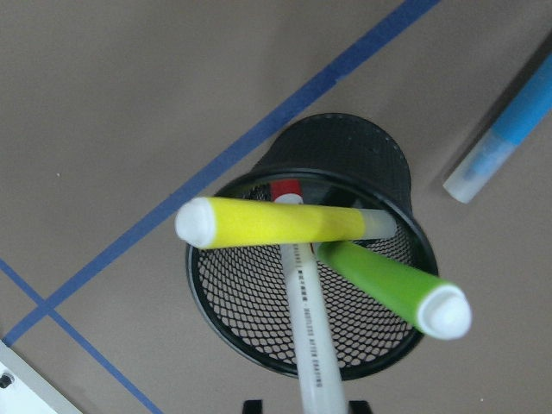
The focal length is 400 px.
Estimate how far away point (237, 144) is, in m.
0.23
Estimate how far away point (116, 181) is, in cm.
25.8
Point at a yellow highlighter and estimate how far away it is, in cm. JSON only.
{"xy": [210, 222], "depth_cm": 11.7}
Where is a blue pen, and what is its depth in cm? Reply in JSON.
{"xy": [530, 107], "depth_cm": 17.7}
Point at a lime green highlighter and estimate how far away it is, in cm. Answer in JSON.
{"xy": [432, 304], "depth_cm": 10.7}
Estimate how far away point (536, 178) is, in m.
0.20
